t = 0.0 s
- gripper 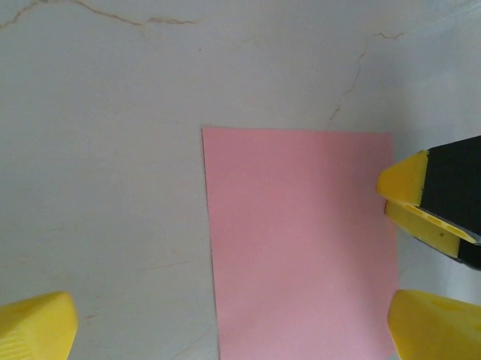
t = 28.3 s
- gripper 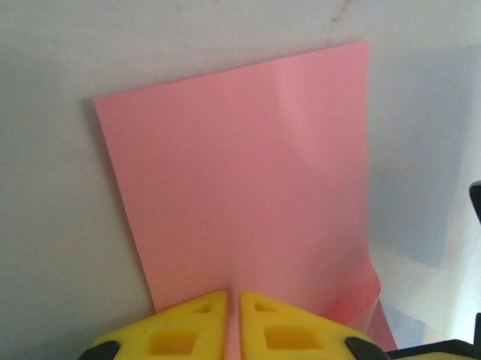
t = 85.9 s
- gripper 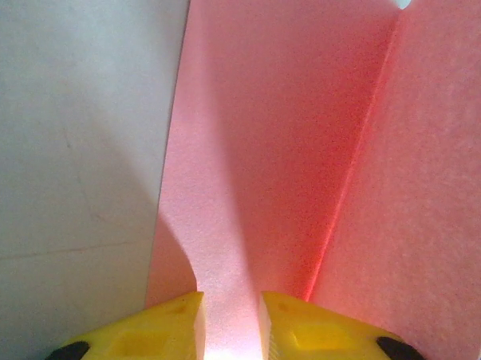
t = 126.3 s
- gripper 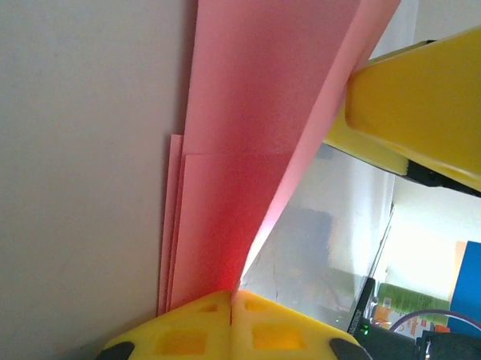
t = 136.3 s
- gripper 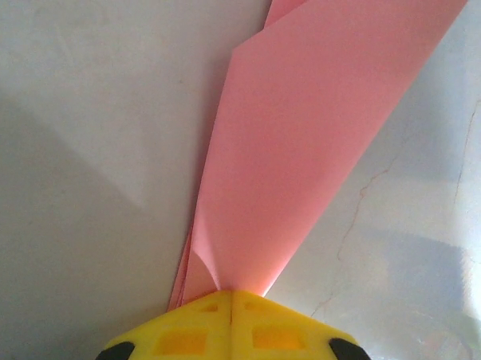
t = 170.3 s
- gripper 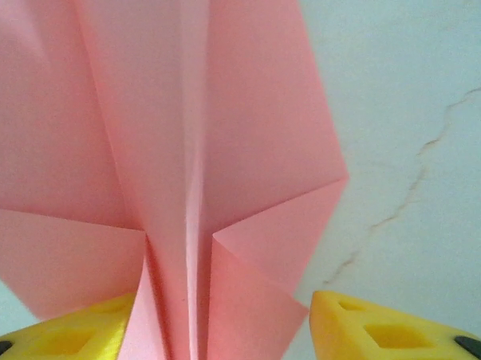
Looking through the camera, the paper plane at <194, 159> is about 0.114 meters away.
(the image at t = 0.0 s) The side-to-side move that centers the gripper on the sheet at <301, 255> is 0.048 meters to the right.
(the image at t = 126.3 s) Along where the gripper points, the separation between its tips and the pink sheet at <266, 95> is 0.012 meters.
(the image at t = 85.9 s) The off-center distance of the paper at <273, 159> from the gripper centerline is 0.013 meters to the right.
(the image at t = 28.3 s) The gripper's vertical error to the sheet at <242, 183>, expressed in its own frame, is 0.035 meters up.
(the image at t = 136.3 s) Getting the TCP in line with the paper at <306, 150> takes 0.024 meters to the right and 0.040 meters up.
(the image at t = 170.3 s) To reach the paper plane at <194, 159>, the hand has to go left.
